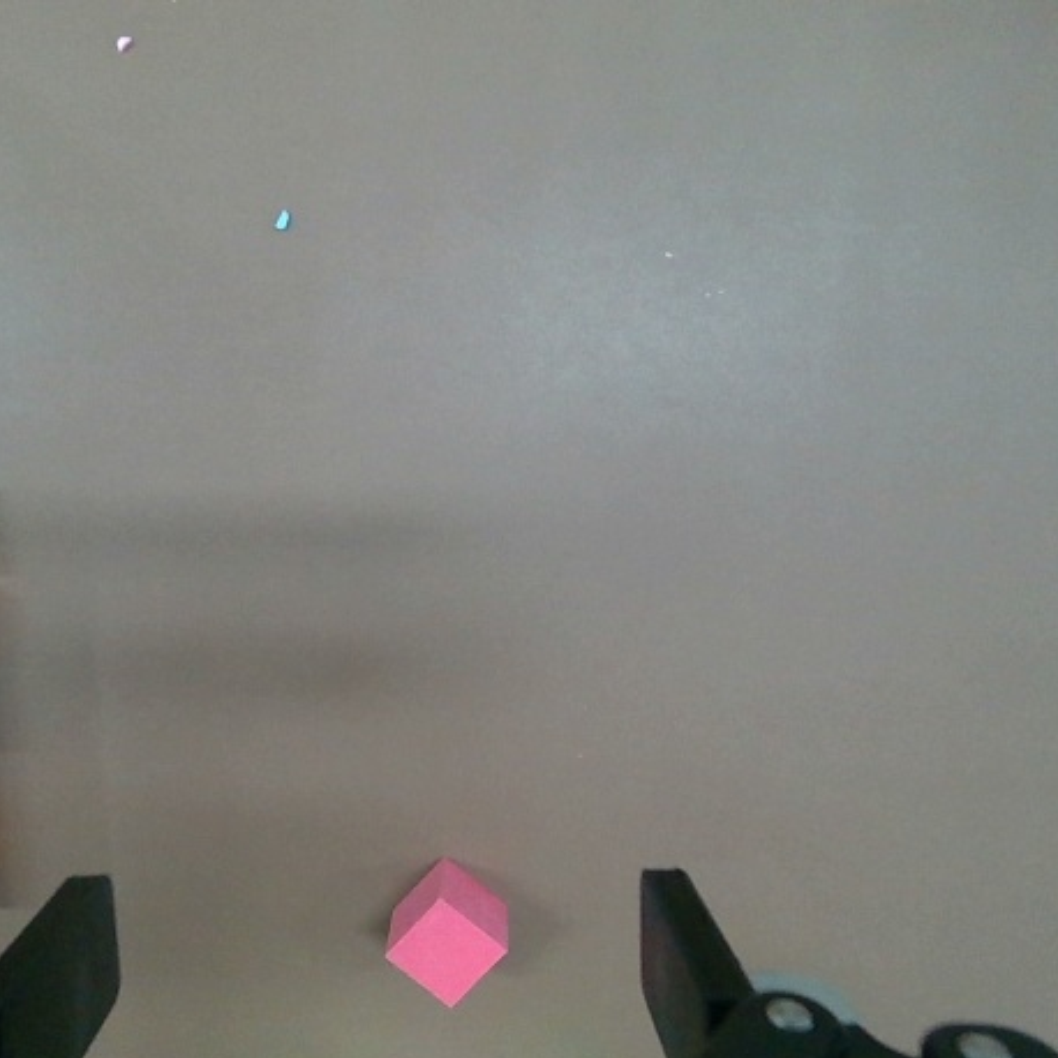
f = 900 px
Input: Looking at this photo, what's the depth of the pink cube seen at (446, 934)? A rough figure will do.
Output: I'd say 60 cm.
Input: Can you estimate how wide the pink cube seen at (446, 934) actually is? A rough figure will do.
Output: Just about 8 cm.
